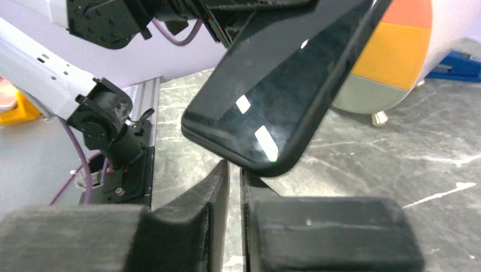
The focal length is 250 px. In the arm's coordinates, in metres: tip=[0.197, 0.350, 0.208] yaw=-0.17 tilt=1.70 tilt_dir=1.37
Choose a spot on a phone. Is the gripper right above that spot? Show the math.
Phone: pixel (256, 110)
Going straight down, the gripper lands at: (235, 165)
Error right in the picture: about 0.021 m
Error up in the picture: about -0.008 m (measured in the arm's xy plane; from this camera angle, the point appears above the landing spot)
Picture right, in the arm's axes = (cos(yaw), sin(yaw)) = (cos(-0.17), sin(-0.17)) = (0.986, -0.169)
Picture up, in the arm's axes = (-sin(yaw), cos(yaw)) = (0.169, 0.986)
Move = error right * picture right + error up * picture up = 0.021 * (0.986, -0.169) + (-0.008) * (0.169, 0.986) = (0.019, -0.011) m
New position = tip + move = (0.197, 0.350) + (0.019, -0.011) = (0.216, 0.339) m
Distance to move = sqrt(0.019^2 + (-0.011)^2) = 0.022 m
Lined up (within 0.02 m)? 0.022 >= 0.02, so no
